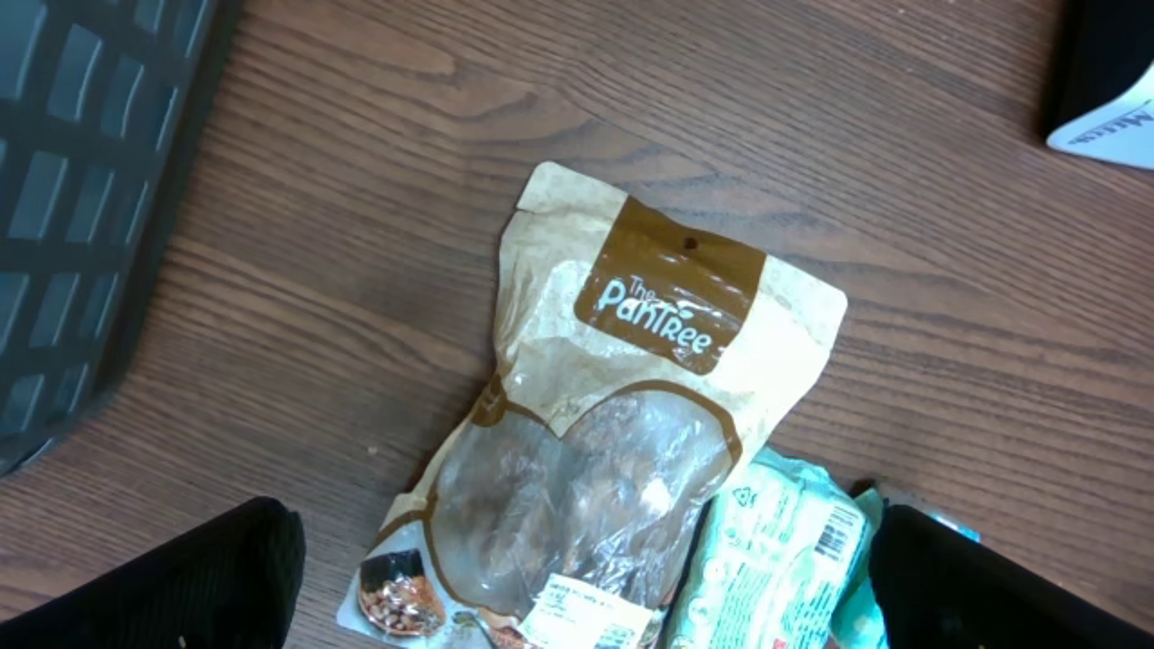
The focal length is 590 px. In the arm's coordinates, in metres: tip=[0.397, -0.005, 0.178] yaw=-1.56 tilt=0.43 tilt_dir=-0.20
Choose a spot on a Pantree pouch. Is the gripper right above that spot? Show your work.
Pantree pouch: at (662, 330)
Spot straight below the gripper: (542, 394)
Offset right in the image ≈ 0.051 m
Offset up in the image ≈ 0.026 m
Image right, in the arm's axes = (cos(yaw), sin(yaw)) = (cos(-1.56), sin(-1.56)) = (0.011, -1.000)
Image up, in the arm's axes = (-sin(yaw), cos(yaw)) = (1.000, 0.011)
Move = offset right × image right + offset up × image up = 0.051 × (0.011, -1.000) + 0.026 × (1.000, 0.011) = (0.027, -0.051) m
Target = tip + move = (0.397, -0.005) + (0.027, -0.051) = (0.424, -0.056) m
Distance to move = √(0.027² + (-0.051)²) = 0.058 m
Lined up (within 0.02 m)? 0.058 ≥ 0.02, so no
